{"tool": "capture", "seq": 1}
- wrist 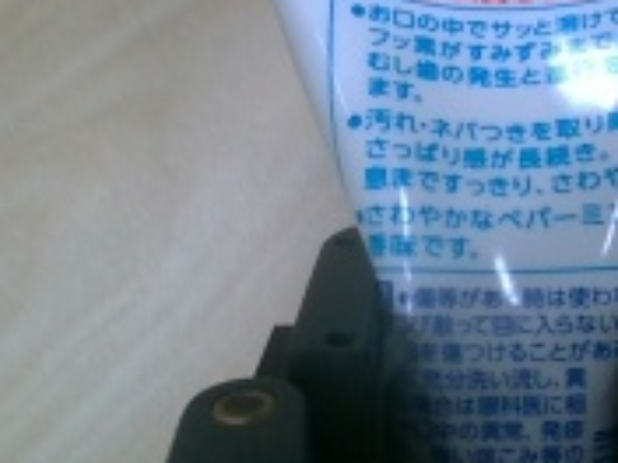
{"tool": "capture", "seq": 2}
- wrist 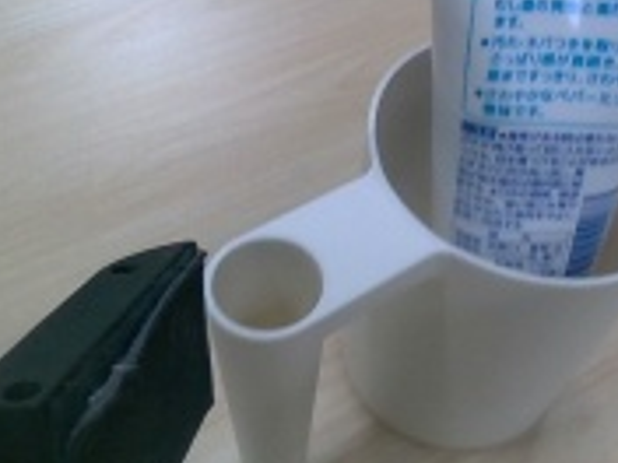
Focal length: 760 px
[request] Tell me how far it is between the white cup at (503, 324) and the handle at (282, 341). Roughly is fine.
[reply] My estimate is 5 centimetres.
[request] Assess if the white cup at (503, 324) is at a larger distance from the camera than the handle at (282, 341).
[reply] yes
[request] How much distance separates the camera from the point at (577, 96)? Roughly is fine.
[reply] About 14 centimetres.
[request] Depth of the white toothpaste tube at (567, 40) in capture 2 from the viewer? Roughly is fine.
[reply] Close to 14 centimetres.
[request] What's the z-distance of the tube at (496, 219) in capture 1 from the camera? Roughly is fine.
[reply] About 8 centimetres.
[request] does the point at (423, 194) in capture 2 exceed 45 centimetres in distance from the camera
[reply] no
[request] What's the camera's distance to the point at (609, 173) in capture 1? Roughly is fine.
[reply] Its depth is about 8 centimetres.
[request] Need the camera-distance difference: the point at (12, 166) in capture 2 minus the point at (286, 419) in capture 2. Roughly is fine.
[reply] The point at (12, 166) in capture 2 is farther by 11 centimetres.
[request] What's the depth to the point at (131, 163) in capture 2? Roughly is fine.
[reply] Close to 28 centimetres.
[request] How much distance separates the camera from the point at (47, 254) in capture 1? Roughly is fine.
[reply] Somewhere near 15 centimetres.
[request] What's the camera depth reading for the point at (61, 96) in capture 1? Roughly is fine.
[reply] Close to 15 centimetres.
